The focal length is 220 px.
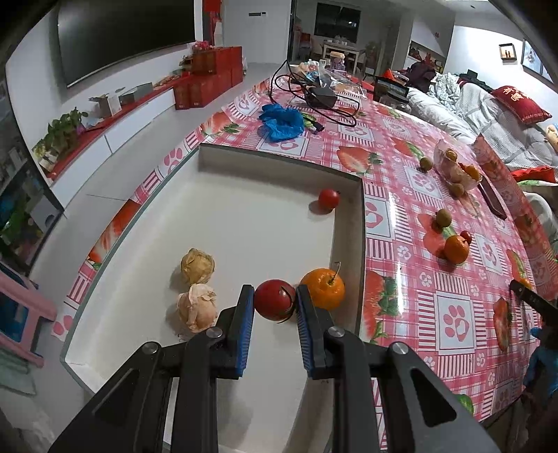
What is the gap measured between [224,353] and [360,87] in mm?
1093

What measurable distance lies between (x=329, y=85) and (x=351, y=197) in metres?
0.856

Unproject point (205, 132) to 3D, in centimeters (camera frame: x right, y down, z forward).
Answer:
(-10.9, -16.7, 29.8)

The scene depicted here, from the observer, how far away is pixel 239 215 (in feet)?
0.729

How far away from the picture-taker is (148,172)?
43.85 inches

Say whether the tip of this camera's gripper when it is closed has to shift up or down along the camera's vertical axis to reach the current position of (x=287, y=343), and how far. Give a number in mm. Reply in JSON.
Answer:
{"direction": "down", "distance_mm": 47}

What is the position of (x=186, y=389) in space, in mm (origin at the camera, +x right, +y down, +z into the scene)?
(-25, 44, 47)

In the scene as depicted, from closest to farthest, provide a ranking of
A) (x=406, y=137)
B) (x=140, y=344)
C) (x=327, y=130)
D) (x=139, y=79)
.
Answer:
(x=140, y=344) < (x=327, y=130) < (x=406, y=137) < (x=139, y=79)

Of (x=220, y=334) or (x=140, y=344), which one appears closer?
(x=220, y=334)

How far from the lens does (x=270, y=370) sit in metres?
0.137

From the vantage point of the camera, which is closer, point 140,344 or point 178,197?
point 140,344

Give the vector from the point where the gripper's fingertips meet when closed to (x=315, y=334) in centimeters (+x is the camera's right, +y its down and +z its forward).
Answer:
(1.6, 0.2, -5.5)

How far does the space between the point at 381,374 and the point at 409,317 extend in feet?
0.459

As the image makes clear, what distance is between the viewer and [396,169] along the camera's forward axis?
0.307 metres

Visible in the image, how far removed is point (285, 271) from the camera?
0.616 ft

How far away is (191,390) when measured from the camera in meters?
0.047

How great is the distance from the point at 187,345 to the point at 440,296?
0.244 metres

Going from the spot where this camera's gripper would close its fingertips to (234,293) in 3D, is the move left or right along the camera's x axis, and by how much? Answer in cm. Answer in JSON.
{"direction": "left", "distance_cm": 3.2}

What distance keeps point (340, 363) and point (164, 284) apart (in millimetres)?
162

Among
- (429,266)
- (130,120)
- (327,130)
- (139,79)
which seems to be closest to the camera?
(429,266)

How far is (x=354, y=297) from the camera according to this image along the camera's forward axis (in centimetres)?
15.3

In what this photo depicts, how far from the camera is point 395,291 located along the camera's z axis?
181 millimetres

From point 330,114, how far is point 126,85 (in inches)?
77.35

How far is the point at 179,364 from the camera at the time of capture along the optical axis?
62 mm

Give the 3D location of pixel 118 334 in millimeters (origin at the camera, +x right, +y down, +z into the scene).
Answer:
(-137, 84, 137)

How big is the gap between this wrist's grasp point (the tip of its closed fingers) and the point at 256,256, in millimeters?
68
